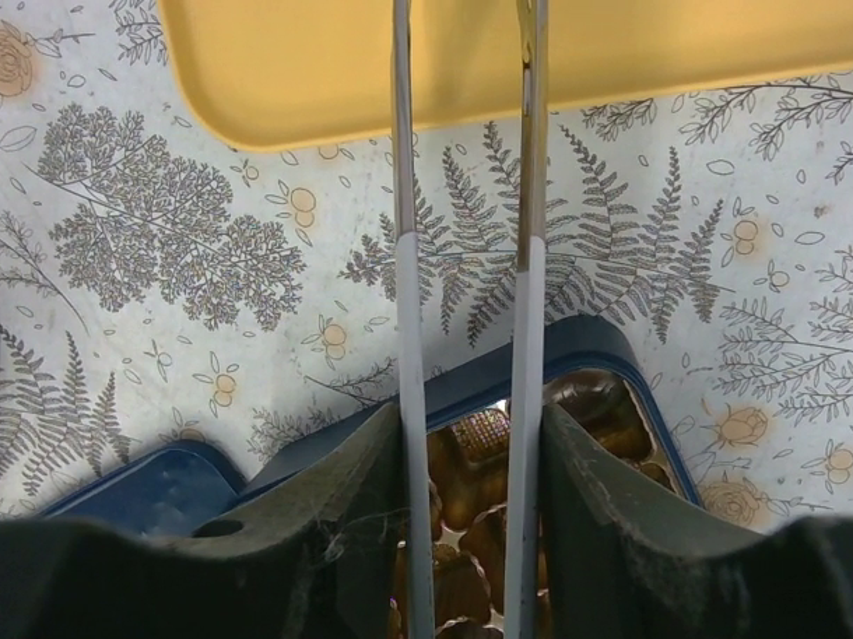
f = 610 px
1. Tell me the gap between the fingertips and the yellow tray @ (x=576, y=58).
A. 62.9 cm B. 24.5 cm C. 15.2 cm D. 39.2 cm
C
